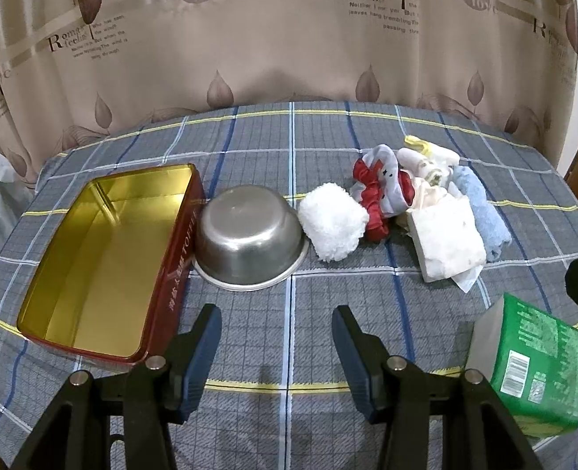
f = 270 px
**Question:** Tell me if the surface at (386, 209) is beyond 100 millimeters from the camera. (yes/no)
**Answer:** Yes

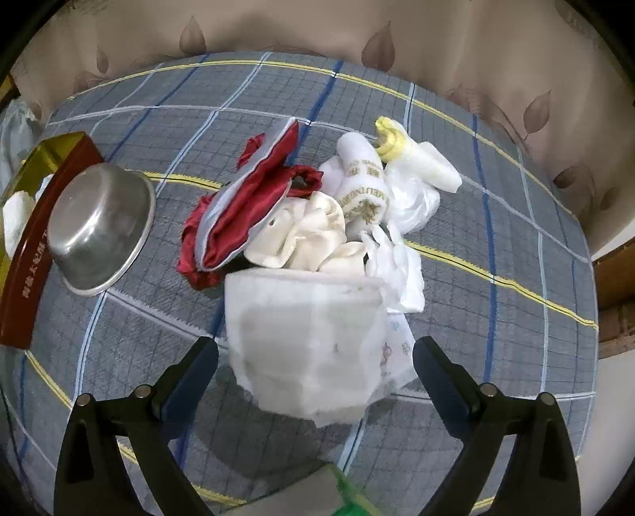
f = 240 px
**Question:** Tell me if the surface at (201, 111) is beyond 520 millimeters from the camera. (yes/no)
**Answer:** No

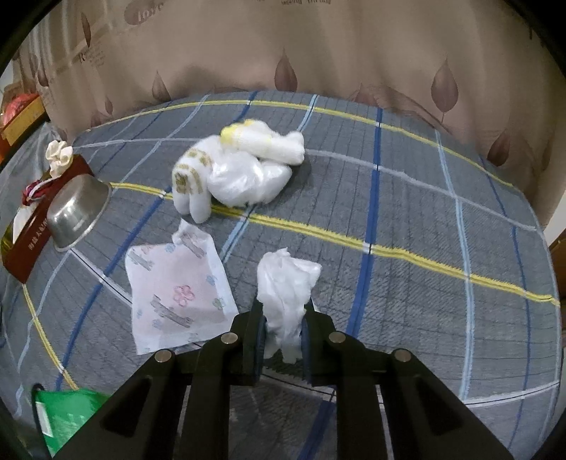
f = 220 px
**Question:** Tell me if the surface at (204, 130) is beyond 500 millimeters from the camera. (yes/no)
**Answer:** No

